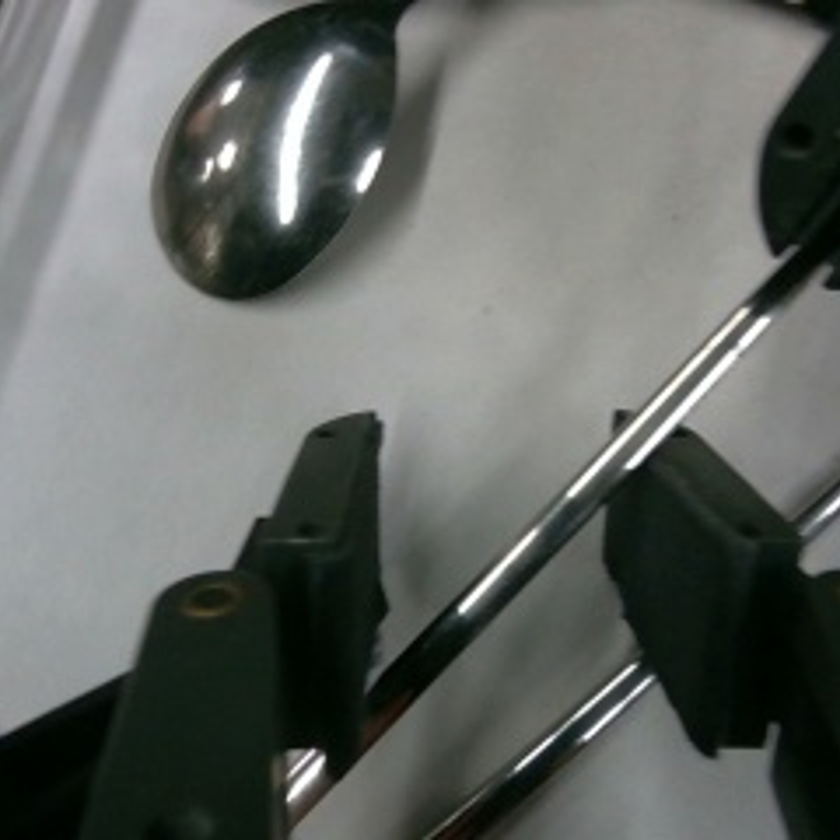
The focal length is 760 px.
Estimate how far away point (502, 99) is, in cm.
12.9
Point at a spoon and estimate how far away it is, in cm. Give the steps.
Pixel: (278, 134)
Edges: (203, 77), (366, 186)
Apparent size = sqrt((366 - 203)**2 + (186 - 77)**2) = 196 px
True size ~ 3.3 cm
Depth = focal length * true size / apparent size = 760 * 3.3 / 196 = 12.8 cm
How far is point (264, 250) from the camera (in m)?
0.121
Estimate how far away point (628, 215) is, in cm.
12.2
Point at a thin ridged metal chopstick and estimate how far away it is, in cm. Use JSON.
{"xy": [509, 789], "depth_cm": 10.3}
